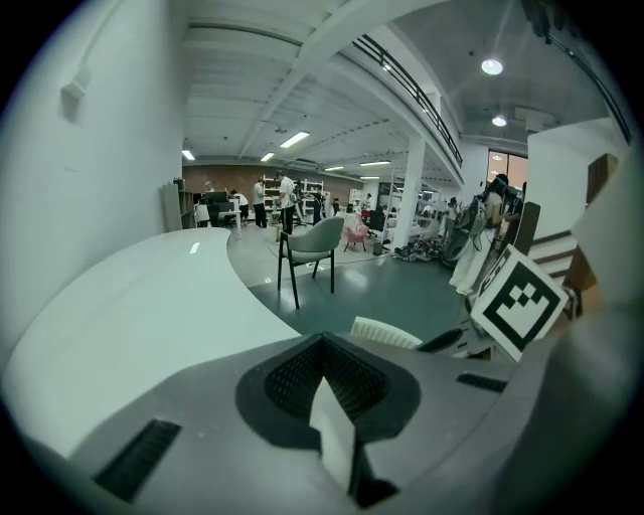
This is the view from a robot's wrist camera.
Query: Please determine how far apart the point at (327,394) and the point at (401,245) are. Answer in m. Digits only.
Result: 3.48
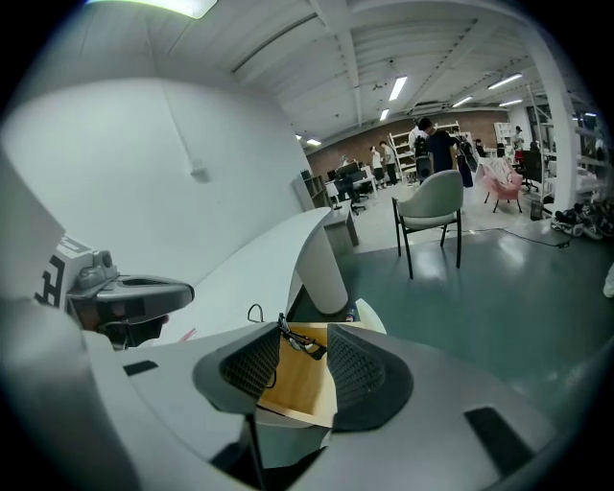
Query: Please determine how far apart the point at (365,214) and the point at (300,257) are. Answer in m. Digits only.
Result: 3.34
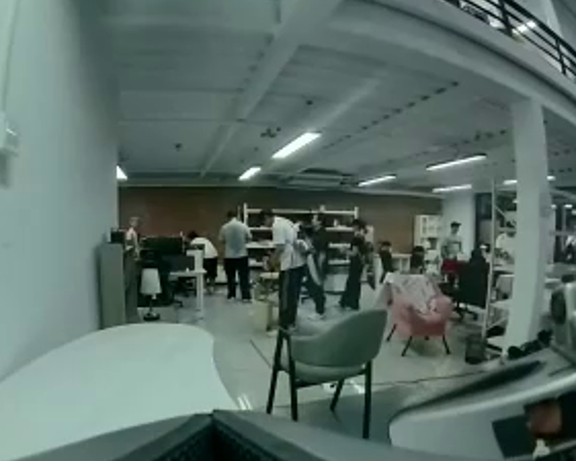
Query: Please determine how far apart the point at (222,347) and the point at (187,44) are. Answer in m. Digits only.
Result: 3.02
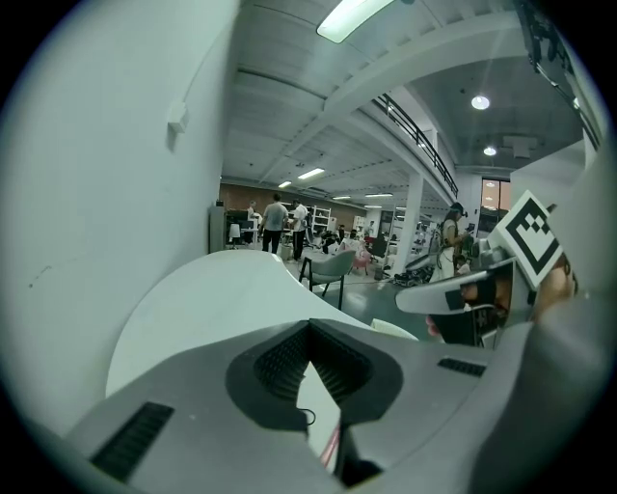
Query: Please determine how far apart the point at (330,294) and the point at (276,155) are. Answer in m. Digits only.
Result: 3.64
